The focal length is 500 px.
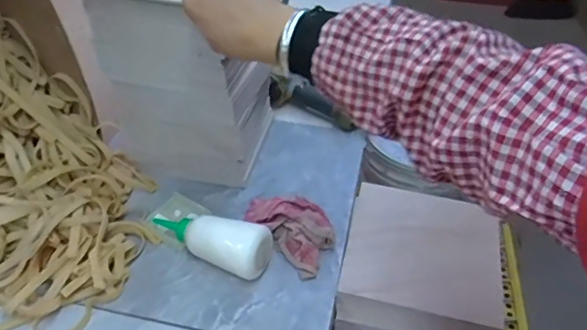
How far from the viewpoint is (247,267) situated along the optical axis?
0.579m

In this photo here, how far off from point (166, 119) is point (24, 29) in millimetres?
219

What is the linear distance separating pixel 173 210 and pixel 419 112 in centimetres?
41.9

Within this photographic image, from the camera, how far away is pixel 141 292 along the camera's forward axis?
0.592m

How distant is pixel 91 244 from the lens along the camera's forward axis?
0.590 m

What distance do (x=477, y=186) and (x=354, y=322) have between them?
1.056 ft

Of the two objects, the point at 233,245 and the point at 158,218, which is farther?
the point at 158,218

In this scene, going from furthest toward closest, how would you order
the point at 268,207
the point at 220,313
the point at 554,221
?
the point at 268,207, the point at 220,313, the point at 554,221

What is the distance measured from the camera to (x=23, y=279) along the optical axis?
58.7 centimetres

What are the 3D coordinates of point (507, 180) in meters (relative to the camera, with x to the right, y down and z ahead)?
(0.124, 0.009, 0.288)

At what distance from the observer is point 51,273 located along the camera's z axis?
577 millimetres

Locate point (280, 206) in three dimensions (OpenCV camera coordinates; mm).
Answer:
(-16, 52, 633)

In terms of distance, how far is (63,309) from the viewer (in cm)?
56.9

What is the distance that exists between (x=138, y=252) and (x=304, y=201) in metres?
0.223

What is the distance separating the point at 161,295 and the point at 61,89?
0.322 m

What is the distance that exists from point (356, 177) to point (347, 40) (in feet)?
1.252

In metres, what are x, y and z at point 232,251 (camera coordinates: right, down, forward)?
(-0.072, 0.102, 0.589)

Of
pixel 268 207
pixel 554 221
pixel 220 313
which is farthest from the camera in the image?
pixel 268 207

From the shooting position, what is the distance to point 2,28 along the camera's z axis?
672 millimetres

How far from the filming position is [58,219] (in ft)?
1.938

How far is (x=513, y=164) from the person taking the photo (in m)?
0.284

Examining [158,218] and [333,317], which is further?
[158,218]

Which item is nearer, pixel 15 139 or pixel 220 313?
pixel 220 313
